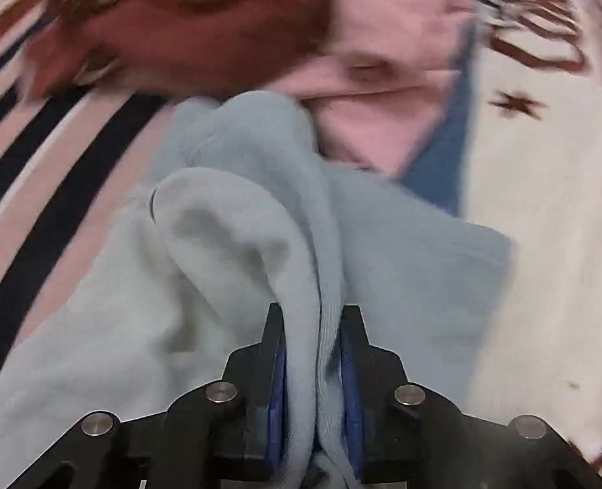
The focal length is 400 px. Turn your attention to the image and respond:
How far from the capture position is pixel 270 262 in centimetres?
11.4

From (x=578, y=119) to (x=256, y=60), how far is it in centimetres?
23.0

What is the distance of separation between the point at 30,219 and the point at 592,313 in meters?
0.322

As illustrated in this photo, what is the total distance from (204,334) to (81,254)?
0.339ft

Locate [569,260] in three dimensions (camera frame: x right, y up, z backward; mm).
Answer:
(146, -11, -184)

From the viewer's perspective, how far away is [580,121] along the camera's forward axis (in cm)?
23.0

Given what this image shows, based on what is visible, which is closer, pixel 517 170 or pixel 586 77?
pixel 517 170

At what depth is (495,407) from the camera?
6.08 inches

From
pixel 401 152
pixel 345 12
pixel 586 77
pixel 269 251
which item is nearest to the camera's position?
pixel 269 251

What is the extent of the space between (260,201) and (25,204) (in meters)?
0.180

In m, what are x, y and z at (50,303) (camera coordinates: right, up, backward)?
(-0.131, -0.033, -0.179)

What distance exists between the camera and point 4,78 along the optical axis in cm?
26.8

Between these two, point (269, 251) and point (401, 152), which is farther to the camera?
point (401, 152)

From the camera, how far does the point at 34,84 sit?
24.9 centimetres

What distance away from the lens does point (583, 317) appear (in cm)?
16.8

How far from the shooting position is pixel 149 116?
236mm

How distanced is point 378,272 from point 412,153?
0.097 metres

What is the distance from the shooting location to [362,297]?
0.149m

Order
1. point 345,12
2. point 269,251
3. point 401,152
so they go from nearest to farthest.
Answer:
point 269,251 < point 345,12 < point 401,152

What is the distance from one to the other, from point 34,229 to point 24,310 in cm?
5.1

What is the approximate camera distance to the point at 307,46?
0.212 metres

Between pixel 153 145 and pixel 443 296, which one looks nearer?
pixel 443 296

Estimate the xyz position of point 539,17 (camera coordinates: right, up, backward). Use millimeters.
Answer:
(236, 219, -296)
